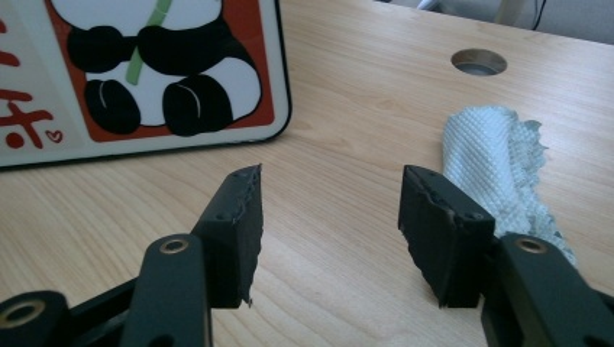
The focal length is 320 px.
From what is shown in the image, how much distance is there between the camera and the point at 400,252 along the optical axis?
181 mm

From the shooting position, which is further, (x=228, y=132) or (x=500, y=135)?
(x=228, y=132)

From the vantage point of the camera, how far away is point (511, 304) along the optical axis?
0.199ft

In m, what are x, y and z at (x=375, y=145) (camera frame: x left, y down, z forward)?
(-0.053, -0.021, 0.239)

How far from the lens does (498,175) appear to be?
177mm

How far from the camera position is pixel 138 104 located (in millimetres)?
230

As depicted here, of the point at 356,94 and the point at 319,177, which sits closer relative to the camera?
the point at 319,177

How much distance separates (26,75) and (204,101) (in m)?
0.120

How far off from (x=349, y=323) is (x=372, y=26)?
12.83 inches

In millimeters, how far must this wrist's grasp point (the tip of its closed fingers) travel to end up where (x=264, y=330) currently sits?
92

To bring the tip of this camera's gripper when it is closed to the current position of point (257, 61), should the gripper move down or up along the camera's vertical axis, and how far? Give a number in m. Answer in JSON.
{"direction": "up", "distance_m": 0.084}

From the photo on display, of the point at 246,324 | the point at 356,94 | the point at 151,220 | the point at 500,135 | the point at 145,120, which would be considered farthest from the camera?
the point at 356,94

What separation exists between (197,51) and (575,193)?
26.1cm

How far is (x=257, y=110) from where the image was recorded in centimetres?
23.6

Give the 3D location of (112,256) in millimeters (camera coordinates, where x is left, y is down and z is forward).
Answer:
(122, 53, 197)

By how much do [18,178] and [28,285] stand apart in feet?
0.362

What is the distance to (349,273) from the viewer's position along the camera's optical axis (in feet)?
0.574

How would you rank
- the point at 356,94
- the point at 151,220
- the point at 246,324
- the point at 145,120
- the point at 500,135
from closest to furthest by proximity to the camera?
1. the point at 246,324
2. the point at 500,135
3. the point at 151,220
4. the point at 145,120
5. the point at 356,94

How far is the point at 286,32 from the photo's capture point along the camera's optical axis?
375 mm

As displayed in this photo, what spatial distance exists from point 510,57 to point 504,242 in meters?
0.303

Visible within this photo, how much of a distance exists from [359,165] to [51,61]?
8.81 inches

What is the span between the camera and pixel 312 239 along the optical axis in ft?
0.631

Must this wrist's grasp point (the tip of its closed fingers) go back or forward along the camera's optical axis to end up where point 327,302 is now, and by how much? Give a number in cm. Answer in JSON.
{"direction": "forward", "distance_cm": 5.3}

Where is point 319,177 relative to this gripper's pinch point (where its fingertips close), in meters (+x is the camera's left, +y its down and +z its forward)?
(-0.001, -0.004, 0.112)

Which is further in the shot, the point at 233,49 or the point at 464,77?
the point at 464,77

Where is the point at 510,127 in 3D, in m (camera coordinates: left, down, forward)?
(-0.130, -0.029, 0.199)

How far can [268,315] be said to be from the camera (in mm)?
164
